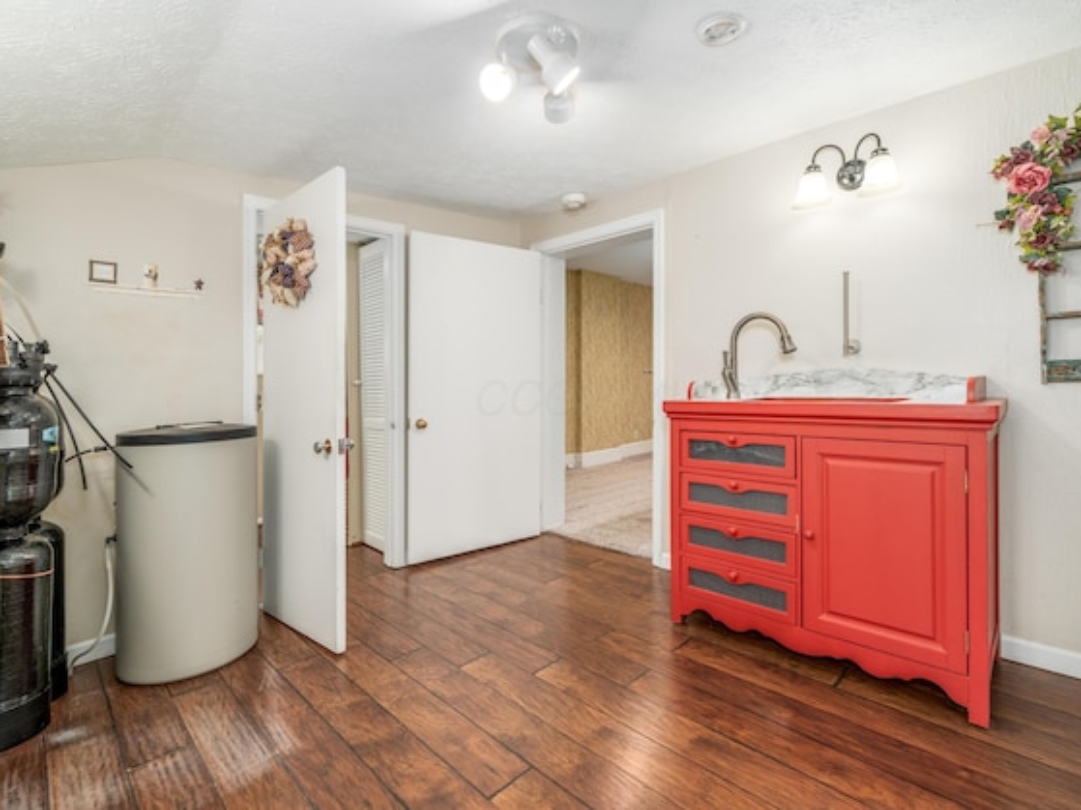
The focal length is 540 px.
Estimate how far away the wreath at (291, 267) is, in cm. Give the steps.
Edge pixels: (291, 217), (286, 306)
Actual span ≈ 39.7 cm
Span in the image = √((291 − 286)² + (306 − 217)²) = 89 px
Distance from the camera = focal length × actual span ÷ span in the image = 540 × 39.7 ÷ 89 = 240.9 cm
